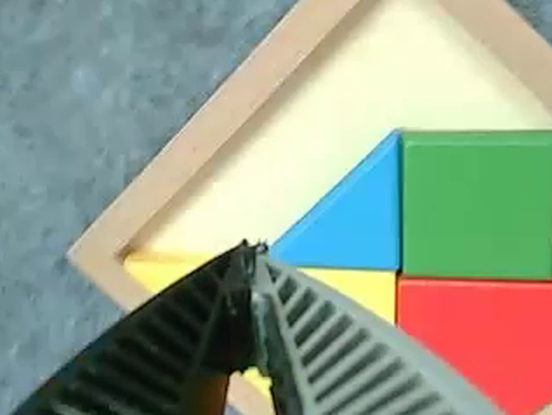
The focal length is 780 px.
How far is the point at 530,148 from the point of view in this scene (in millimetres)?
174

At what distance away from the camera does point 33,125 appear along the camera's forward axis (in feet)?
0.66

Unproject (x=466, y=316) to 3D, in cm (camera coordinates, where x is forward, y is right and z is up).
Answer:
(19.0, 4.6, -2.6)

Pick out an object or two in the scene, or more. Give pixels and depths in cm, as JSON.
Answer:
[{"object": "tray", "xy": [257, 79], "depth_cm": 18.3}, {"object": "blue triangle", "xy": [349, 216], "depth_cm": 18.6}]

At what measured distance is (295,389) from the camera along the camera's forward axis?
0.320ft

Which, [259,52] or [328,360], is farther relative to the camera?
[259,52]

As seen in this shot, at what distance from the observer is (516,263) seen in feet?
0.60

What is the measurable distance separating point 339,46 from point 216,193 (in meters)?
0.05

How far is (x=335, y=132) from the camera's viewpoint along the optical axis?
0.614 ft

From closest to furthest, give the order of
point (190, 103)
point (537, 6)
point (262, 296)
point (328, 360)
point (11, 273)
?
point (328, 360) < point (262, 296) < point (537, 6) < point (190, 103) < point (11, 273)

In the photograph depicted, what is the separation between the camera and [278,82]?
182 mm

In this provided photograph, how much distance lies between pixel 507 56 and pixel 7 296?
14.6 centimetres

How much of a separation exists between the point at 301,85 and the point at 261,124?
0.045 feet

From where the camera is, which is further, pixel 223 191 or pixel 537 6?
pixel 223 191

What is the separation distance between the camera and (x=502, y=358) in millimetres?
193

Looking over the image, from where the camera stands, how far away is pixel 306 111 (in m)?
0.19

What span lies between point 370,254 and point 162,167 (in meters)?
0.06

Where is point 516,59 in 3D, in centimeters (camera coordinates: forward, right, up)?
(17.0, 5.3, 3.2)
